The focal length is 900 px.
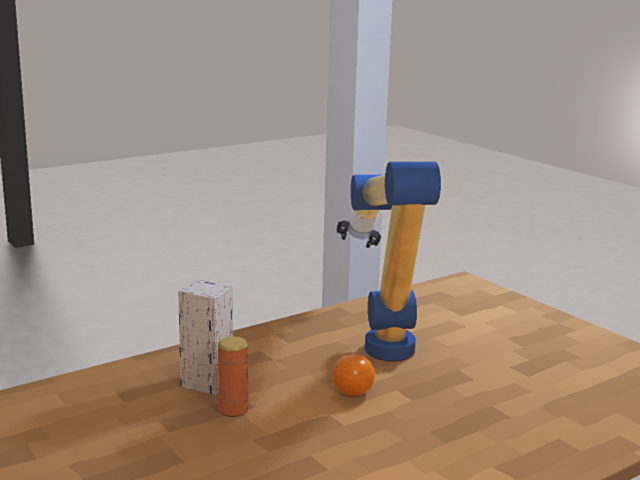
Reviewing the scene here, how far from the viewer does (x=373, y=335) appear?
1.85m

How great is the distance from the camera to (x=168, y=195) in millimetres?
5458

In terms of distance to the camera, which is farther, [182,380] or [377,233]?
[377,233]

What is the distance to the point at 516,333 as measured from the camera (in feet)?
6.45

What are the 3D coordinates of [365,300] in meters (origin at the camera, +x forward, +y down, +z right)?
(2.127, 0.143, 0.107)

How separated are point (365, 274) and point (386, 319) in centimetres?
173.1

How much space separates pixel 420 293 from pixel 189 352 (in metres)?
0.71

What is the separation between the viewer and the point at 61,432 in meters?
1.53

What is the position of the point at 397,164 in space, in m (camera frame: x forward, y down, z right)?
(1.614, -0.135, 0.139)

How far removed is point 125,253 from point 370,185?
9.048ft

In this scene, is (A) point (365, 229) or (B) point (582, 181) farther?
(B) point (582, 181)

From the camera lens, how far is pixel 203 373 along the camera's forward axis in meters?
1.66

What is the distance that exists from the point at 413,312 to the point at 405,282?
8.2 cm

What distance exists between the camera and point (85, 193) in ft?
17.90

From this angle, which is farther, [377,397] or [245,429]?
[377,397]

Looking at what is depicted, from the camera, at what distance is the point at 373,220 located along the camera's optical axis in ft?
6.85

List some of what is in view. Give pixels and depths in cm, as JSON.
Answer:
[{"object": "box", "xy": [203, 332], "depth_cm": 163.5}]

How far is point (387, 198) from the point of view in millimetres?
1651
